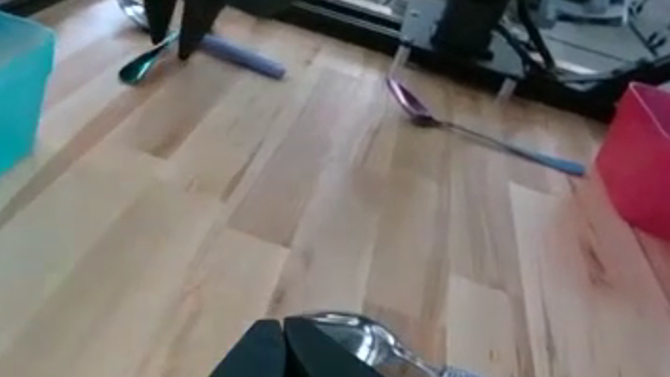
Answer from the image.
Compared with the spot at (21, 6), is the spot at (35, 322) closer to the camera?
Yes.
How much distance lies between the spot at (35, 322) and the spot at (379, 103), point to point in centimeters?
About 37.0 cm.
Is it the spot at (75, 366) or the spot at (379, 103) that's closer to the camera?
It's the spot at (75, 366).
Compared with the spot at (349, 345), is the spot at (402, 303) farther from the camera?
Yes.
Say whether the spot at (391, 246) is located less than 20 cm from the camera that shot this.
No.
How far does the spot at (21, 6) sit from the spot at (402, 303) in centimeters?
Close to 39.6 cm.
